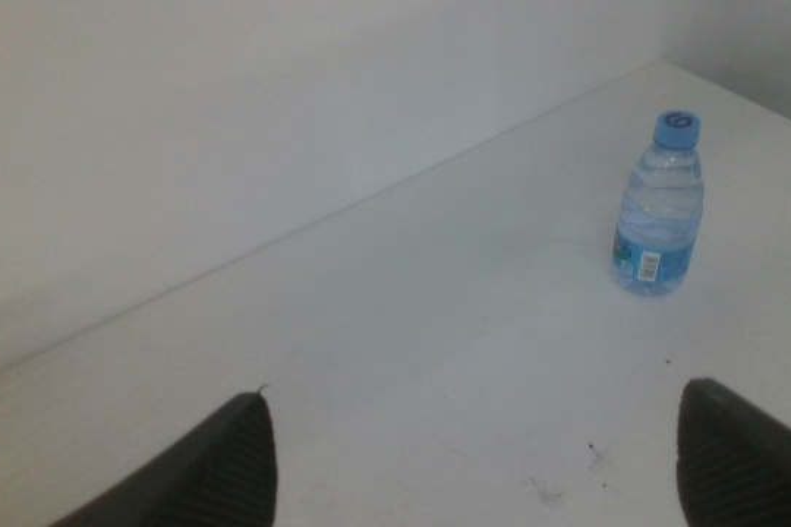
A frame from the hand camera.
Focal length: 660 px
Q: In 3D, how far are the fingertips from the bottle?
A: 16.5 in
